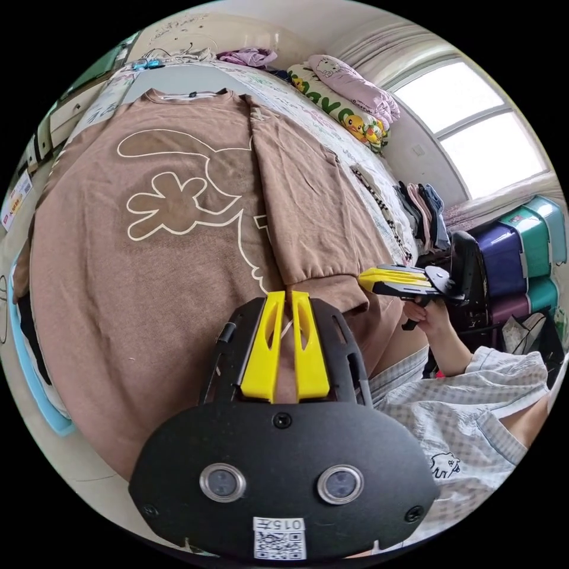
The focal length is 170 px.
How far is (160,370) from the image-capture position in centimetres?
10.1

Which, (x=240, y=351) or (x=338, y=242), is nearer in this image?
(x=240, y=351)

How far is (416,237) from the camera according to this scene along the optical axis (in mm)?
651

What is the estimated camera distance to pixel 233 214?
169mm

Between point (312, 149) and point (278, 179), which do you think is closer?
point (278, 179)

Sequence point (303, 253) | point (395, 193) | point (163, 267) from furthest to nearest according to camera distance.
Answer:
point (395, 193), point (303, 253), point (163, 267)

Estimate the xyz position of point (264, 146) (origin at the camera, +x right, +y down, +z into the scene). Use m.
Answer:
(-0.038, -0.250, 0.227)

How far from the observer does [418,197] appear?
25.08 inches

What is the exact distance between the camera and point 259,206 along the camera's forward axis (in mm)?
191

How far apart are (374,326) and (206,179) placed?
12.58 inches

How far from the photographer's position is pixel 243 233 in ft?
0.559

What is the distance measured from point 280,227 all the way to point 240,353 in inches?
6.20

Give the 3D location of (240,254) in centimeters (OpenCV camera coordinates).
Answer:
(-4.7, -3.5, 16.2)

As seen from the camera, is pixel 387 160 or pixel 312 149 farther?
pixel 387 160

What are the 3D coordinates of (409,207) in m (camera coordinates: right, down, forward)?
(0.642, -0.427, 0.661)

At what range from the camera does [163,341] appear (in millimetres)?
109

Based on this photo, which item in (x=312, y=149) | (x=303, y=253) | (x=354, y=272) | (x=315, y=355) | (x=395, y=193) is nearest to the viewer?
(x=315, y=355)

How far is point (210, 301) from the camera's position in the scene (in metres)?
0.137

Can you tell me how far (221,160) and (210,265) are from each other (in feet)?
0.522

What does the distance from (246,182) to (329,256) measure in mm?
152

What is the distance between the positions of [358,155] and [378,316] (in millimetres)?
712

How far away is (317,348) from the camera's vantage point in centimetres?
7.8

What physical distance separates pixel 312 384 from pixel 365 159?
0.942 m
